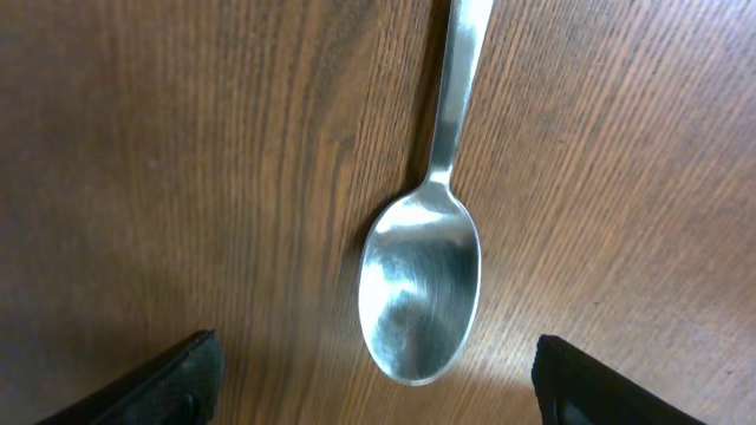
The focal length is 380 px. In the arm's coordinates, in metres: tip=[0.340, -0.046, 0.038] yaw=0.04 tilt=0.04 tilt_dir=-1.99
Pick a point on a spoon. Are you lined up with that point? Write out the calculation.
Spoon: at (421, 254)
Going straight down, the gripper lands at: (377, 257)
Gap right in the picture ≈ 0.015 m
Gap up in the picture ≈ 0.000 m
Picture right, in the arm's axes = (cos(yaw), sin(yaw)) = (cos(0.04), sin(0.04)) = (0.999, 0.040)
Picture up, in the arm's axes = (-sin(yaw), cos(yaw)) = (-0.040, 0.999)
Move = gap right × picture right + gap up × picture up = 0.015 × (0.999, 0.040) + 0.000 × (-0.040, 0.999) = (0.015, 0.001) m
Target = tip + move = (0.340, -0.046) + (0.015, 0.001) = (0.355, -0.045) m
Length of the move = √(0.015² + 0.001²) = 0.015 m
Lined up (within 0.02 m)? 0.015 < 0.02, so yes
